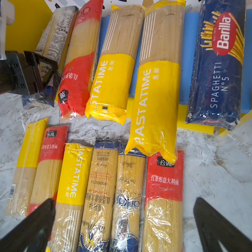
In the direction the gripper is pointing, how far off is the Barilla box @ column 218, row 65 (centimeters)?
15.6
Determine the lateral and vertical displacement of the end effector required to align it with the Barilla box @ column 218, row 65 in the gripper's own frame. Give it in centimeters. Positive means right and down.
[+14.0, -6.8]
